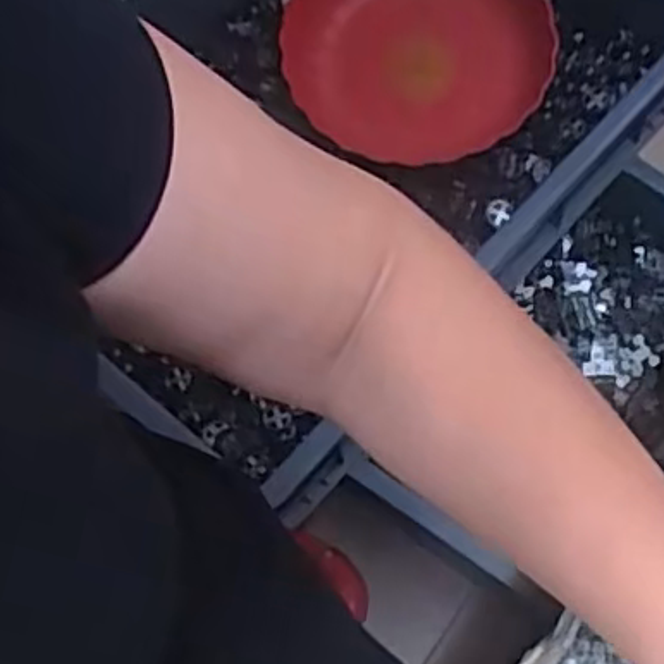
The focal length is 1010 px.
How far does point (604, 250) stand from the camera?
3.619ft

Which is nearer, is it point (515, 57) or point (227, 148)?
point (227, 148)

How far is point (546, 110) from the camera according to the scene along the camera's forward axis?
3.377 feet

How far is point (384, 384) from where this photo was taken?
1.108 feet

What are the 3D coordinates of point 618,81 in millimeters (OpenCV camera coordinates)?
(282, -244, 1000)

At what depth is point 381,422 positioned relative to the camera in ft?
1.141

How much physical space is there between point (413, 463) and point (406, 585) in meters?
0.811

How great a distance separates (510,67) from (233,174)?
78.4cm

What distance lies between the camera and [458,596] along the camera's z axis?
1.113 metres

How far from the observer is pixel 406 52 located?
3.600 feet

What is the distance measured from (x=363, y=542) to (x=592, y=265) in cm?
40.3

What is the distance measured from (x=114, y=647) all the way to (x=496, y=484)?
0.238 m

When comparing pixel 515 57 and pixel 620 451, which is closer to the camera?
pixel 620 451

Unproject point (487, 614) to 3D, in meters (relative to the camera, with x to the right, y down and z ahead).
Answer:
(0.173, 0.319, 1.100)

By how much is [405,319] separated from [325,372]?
1.26 inches

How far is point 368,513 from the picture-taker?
1.146m

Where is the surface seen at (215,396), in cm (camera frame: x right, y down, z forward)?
(-10.3, 6.1, 94.8)

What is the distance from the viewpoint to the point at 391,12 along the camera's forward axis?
1.107 m

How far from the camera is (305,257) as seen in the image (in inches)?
13.02
